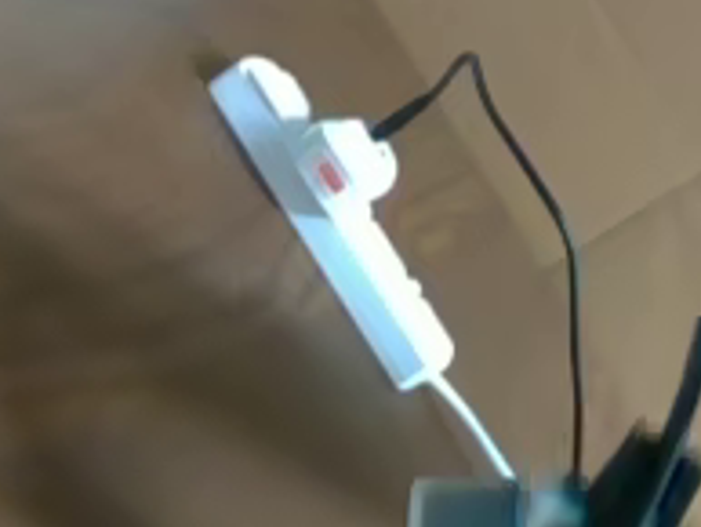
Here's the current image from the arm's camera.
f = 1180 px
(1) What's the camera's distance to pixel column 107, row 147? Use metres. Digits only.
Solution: 0.568
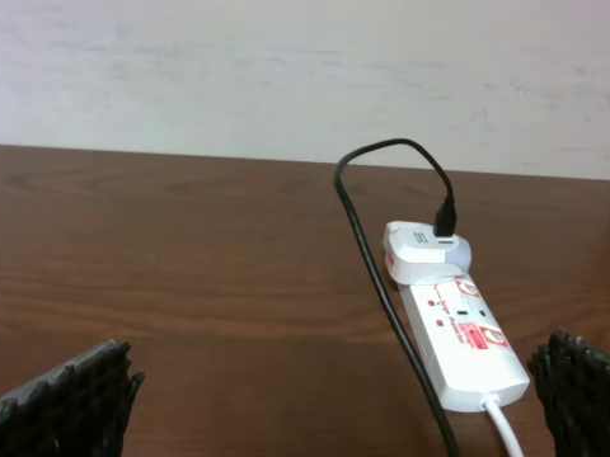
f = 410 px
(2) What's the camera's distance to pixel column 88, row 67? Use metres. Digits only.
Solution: 0.533
